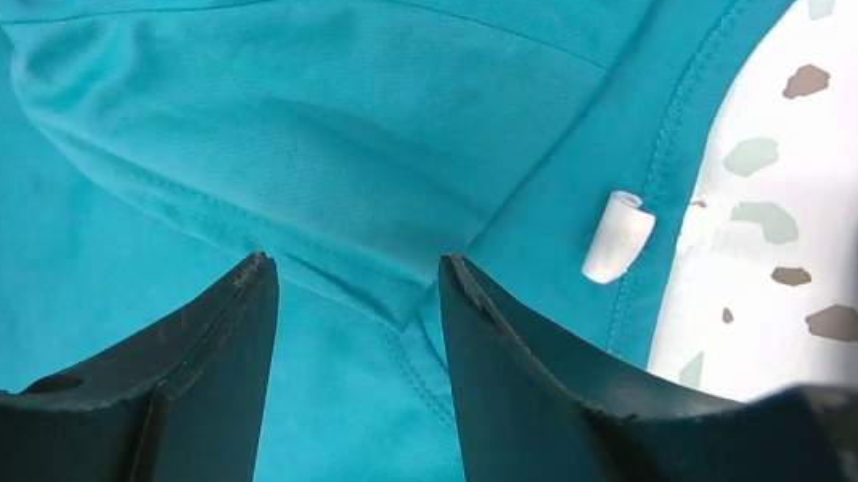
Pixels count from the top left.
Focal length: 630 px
If this image were spun half a turn, would the gripper appear left of the small white tag @ (625, 225)?
no

Reading the camera's view from left to right, is the gripper reached after the small white tag @ (625, 225)?
no

